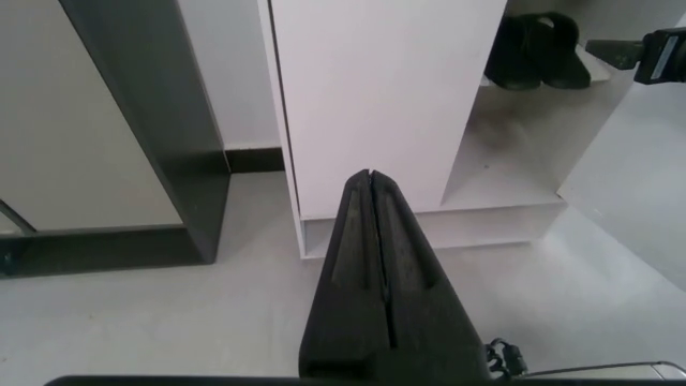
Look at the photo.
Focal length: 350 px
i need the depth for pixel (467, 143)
Approximately 65.6 cm.
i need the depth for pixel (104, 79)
Approximately 35.4 cm.
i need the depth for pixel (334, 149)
Approximately 45.2 cm.
